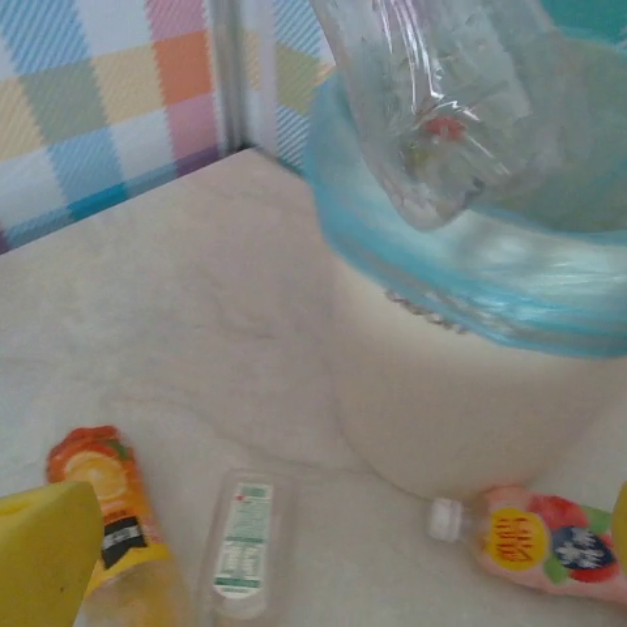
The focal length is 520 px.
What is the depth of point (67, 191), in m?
0.696
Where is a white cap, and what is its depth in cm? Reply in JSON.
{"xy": [447, 512], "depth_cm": 38.3}
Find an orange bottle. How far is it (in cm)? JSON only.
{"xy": [136, 587], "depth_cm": 33.5}
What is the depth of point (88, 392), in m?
0.487
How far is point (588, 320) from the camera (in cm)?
22.6
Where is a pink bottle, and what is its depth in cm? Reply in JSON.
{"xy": [545, 542], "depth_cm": 35.8}
